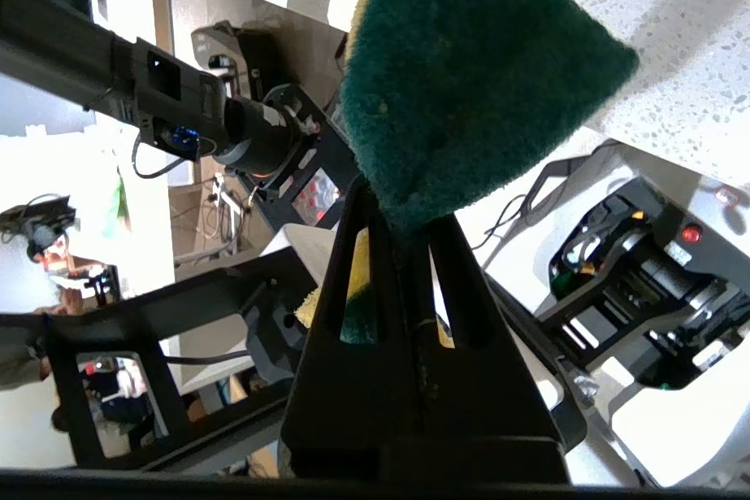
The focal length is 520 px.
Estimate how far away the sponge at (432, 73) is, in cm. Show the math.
True span ≈ 4.6 cm
Edge pixels: (356, 10), (538, 161)
Span in pixels = √((538 − 356)² + (161 − 10)²) = 236 px
Depth = focal length × true span ÷ span in pixels = 520 × 4.6 ÷ 236 = 10.1 cm
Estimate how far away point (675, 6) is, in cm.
28.0
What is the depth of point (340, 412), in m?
0.075
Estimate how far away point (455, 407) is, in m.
0.077
